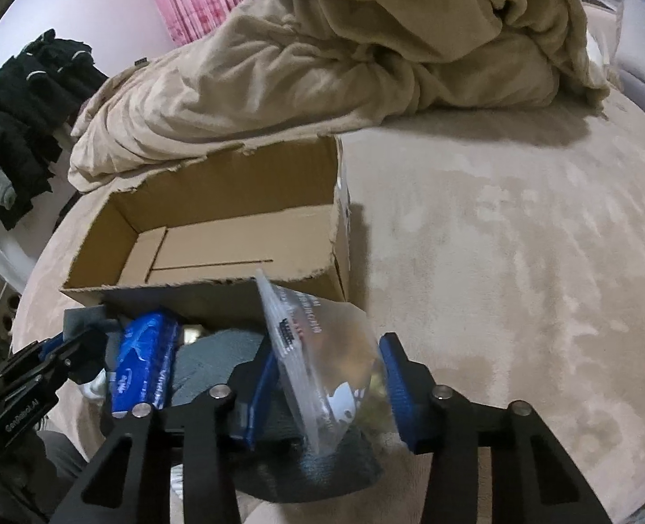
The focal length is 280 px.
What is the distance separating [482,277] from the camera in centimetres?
16.0

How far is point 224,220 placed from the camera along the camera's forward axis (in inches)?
9.95

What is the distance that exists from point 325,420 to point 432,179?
220 mm

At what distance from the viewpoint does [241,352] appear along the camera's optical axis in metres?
0.140

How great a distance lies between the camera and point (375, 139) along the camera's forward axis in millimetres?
296

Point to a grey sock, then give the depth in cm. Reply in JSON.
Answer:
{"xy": [214, 355], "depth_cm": 14.1}

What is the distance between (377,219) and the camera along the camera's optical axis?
8.52 inches

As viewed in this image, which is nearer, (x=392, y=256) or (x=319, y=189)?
(x=392, y=256)

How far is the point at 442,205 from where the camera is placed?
8.17 inches

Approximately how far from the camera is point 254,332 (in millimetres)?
156

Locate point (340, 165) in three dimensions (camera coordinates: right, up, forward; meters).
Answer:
(0.011, 0.057, 0.158)

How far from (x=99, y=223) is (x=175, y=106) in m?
0.229

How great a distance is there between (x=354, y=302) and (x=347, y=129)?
0.245 m

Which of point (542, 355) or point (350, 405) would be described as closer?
point (350, 405)

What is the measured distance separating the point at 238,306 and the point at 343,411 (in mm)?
85

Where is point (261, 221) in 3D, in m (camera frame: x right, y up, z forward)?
(-0.054, 0.036, 0.239)

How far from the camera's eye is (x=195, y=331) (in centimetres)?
16.7

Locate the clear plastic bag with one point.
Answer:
[317, 360]
